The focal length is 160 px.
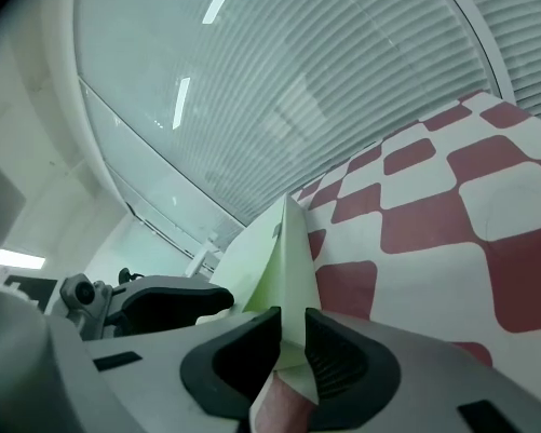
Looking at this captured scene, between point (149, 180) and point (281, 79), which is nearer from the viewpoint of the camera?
point (281, 79)

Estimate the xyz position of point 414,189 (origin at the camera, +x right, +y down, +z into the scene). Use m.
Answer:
(0.170, -0.035, 0.151)

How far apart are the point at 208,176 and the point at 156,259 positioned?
322.9cm

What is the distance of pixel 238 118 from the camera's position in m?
0.47

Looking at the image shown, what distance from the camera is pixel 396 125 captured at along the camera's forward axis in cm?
28.2

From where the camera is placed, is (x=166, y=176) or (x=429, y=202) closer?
(x=429, y=202)

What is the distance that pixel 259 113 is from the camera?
430 mm

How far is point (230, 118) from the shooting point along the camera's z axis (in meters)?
0.48

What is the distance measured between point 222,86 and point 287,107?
0.21 meters

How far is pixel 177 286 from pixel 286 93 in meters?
0.45

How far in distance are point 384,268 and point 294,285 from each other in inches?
3.49

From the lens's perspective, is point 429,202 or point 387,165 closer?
point 429,202

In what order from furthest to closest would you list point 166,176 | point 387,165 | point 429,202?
point 166,176 → point 387,165 → point 429,202

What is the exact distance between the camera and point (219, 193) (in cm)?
82.4

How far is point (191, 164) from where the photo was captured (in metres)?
0.75

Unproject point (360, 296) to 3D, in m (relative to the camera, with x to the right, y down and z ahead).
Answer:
(0.083, 0.075, 0.129)

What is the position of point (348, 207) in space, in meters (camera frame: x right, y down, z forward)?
(0.123, -0.015, 0.241)

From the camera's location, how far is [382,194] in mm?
192

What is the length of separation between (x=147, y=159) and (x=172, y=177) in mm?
234

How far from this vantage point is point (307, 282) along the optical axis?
161 mm

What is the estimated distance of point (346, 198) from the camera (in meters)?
0.26

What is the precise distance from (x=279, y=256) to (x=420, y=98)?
1.375 ft

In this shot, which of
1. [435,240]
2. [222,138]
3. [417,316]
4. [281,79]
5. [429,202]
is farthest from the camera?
[222,138]
